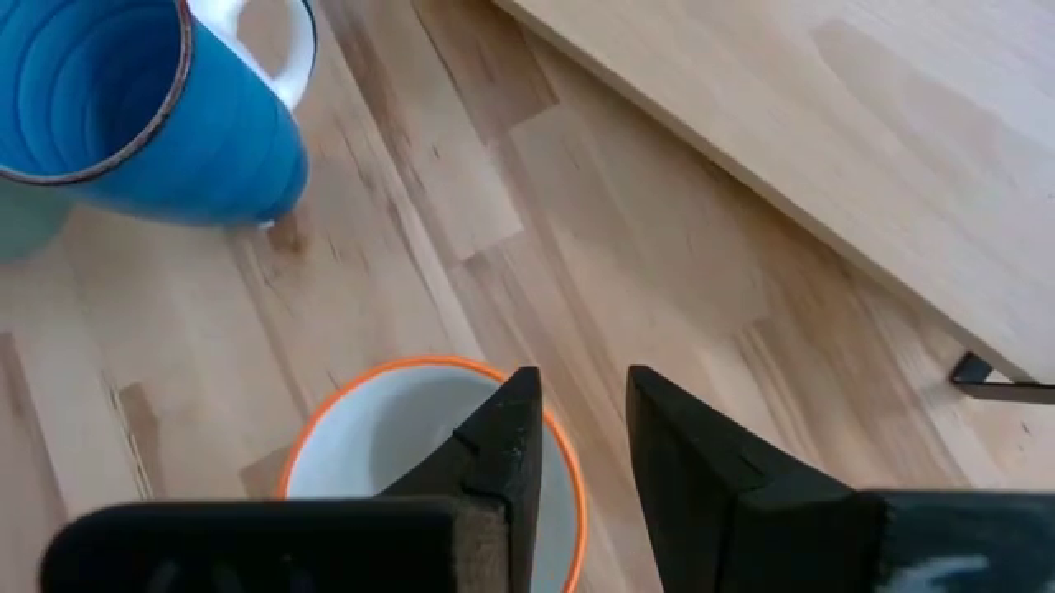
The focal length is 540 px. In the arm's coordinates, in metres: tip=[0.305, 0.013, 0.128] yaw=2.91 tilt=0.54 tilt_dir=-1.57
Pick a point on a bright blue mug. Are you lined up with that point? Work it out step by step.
Bright blue mug: at (126, 58)
Where the gripper would land: (600, 389)
Offset right in the image ≈ -0.190 m
Offset up in the image ≈ 0.134 m
Image right, in the arm's axes = (cos(yaw), sin(yaw)) = (cos(2.91), sin(2.91)) = (-0.973, 0.230)
Image up, in the arm's axes = (-sin(yaw), cos(yaw)) = (-0.230, -0.973)
Move = offset right × image right + offset up × image up = -0.190 × (-0.973, 0.230) + 0.134 × (-0.230, -0.973) = (0.154, -0.174) m
Target = tip + move = (0.305, 0.013) + (0.154, -0.174) = (0.459, -0.161) m
Length of the move = √(0.154² + (-0.174)²) = 0.232 m
Lined up (within 0.02 m)? 0.232 ≥ 0.02, so no
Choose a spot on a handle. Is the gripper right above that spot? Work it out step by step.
Handle: at (294, 73)
Where the gripper would land: (600, 389)
Offset right in the image ≈ -0.134 m
Offset up in the image ≈ 0.141 m
Image right, in the arm's axes = (cos(yaw), sin(yaw)) = (cos(2.91), sin(2.91)) = (-0.973, 0.230)
Image up, in the arm's axes = (-sin(yaw), cos(yaw)) = (-0.230, -0.973)
Move = offset right × image right + offset up × image up = -0.134 × (-0.973, 0.230) + 0.141 × (-0.230, -0.973) = (0.098, -0.168) m
Target = tip + move = (0.305, 0.013) + (0.098, -0.168) = (0.403, -0.155) m
Length of the move = √(0.098² + (-0.168)²) = 0.194 m
Lined up (within 0.02 m)? 0.194 ≥ 0.02, so no
